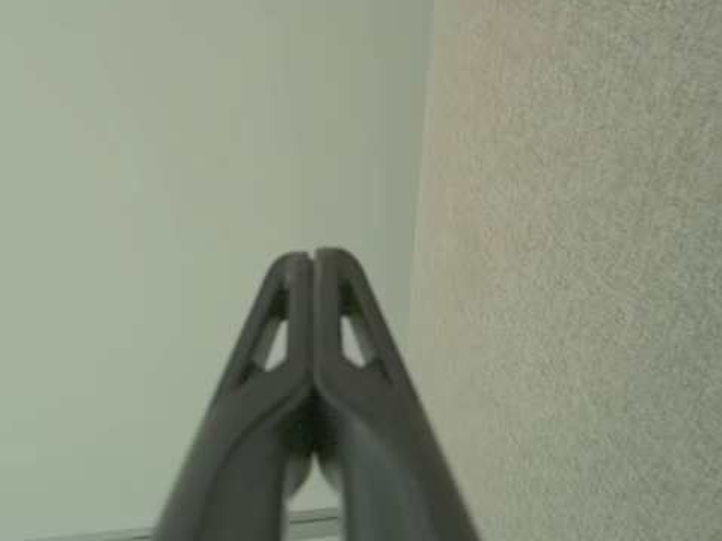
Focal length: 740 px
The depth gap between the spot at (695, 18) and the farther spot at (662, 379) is 3.8 centimeters.
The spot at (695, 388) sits 22.9 centimeters from the camera.
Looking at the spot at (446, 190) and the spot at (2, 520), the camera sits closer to the spot at (446, 190).
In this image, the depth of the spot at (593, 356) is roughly 28.5 centimeters.
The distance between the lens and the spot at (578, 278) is 28.9 centimeters.
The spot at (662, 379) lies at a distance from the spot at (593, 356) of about 4.1 centimeters.
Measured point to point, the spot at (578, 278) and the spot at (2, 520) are 104.7 centimeters apart.
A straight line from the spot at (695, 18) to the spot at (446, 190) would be 25.5 centimeters long.
